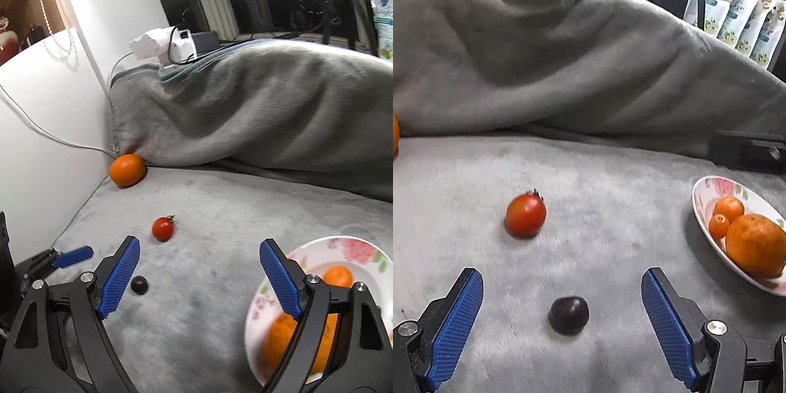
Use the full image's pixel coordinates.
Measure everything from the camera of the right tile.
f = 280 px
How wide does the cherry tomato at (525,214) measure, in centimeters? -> Roughly 3.5 cm.
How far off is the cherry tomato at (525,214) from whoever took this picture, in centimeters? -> The camera is 21.0 cm from the cherry tomato at (525,214).
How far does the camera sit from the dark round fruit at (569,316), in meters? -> 0.161 m from the camera.
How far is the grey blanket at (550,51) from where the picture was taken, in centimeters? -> Looks like 27.7 cm.
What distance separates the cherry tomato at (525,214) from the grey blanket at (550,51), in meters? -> Roughly 0.186 m.
